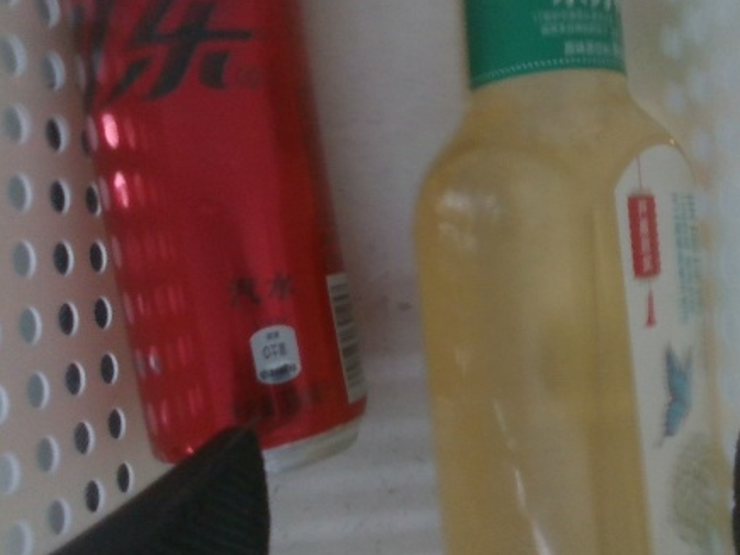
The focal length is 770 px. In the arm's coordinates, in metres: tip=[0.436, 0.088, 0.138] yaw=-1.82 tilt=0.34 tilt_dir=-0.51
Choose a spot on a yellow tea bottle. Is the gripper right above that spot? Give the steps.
Yellow tea bottle: at (557, 318)
Where the gripper would land: (474, 420)
Error right in the image ~ 0.017 m
Error up in the image ~ 0.022 m
Image right, in the arm's axes = (cos(yaw), sin(yaw)) = (cos(-1.82), sin(-1.82)) = (-0.247, -0.969)
Image up, in the arm's axes = (-sin(yaw), cos(yaw)) = (0.969, -0.247)
Move = error right * image right + error up * image up = 0.017 * (-0.247, -0.969) + 0.022 * (0.969, -0.247) = (0.017, -0.022) m
Goal = tip + move = (0.436, 0.088) + (0.017, -0.022) = (0.453, 0.066) m
Length of the move = sqrt(0.017**2 + (-0.022)**2) = 0.028 m
Lined up (within 0.02 m)? 0.028 >= 0.02, so no
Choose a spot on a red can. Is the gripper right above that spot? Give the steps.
Red can: at (219, 216)
Where the gripper would land: (474, 420)
Error right in the image ~ -0.055 m
Error up in the image ~ 0.046 m
Image right, in the arm's axes = (cos(yaw), sin(yaw)) = (cos(-1.82), sin(-1.82)) = (-0.247, -0.969)
Image up, in the arm's axes = (-sin(yaw), cos(yaw)) = (0.969, -0.247)
Move = error right * image right + error up * image up = -0.055 * (-0.247, -0.969) + 0.046 * (0.969, -0.247) = (0.058, 0.042) m
Goal = tip + move = (0.436, 0.088) + (0.058, 0.042) = (0.494, 0.130) m
Length of the move = sqrt(0.058**2 + 0.042**2) = 0.072 m
Lined up (within 0.02 m)? 0.072 >= 0.02, so no
